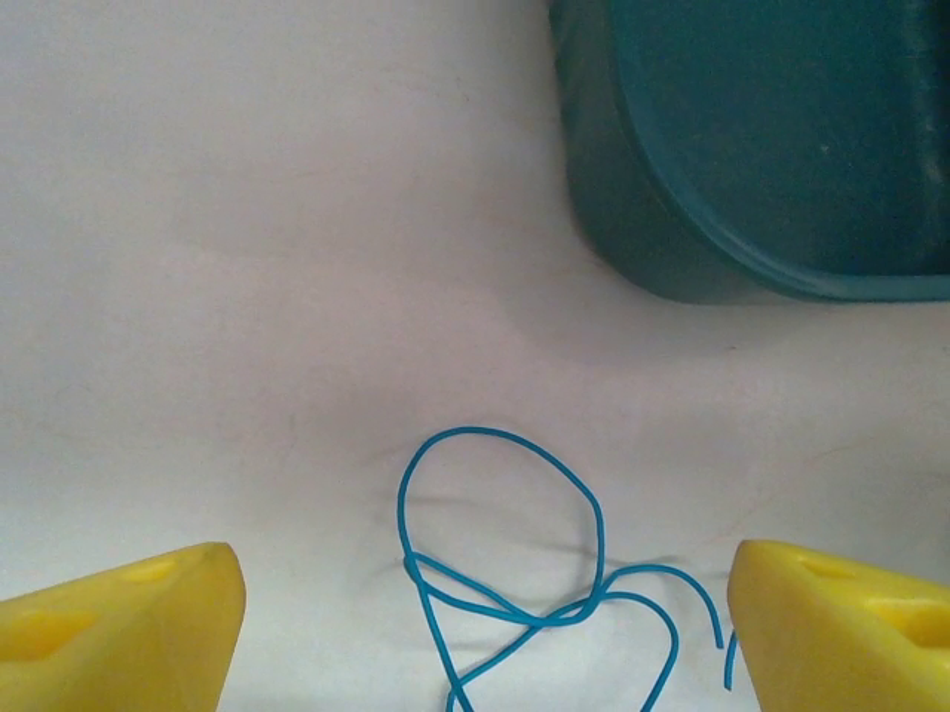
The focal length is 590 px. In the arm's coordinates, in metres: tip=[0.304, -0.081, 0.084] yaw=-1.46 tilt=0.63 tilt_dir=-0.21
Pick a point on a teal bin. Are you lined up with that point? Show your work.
Teal bin: pixel (760, 141)
Where the gripper would land if it went straight down: (429, 518)
Error right in the picture ≈ 0.110 m
Error up in the picture ≈ 0.118 m
Picture right, in the arm's axes = (cos(yaw), sin(yaw)) = (cos(-1.46), sin(-1.46)) = (0.111, -0.994)
Picture up, in the arm's axes = (-sin(yaw), cos(yaw)) = (0.994, 0.111)
Move = error right × picture right + error up × picture up = 0.110 × (0.111, -0.994) + 0.118 × (0.994, 0.111) = (0.130, -0.096) m
Goal = tip + move = (0.304, -0.081) + (0.130, -0.096) = (0.434, -0.177) m
Distance to move = √(0.130² + (-0.096)²) = 0.162 m
Lined up (within 0.02 m)? 0.162 ≥ 0.02, so no
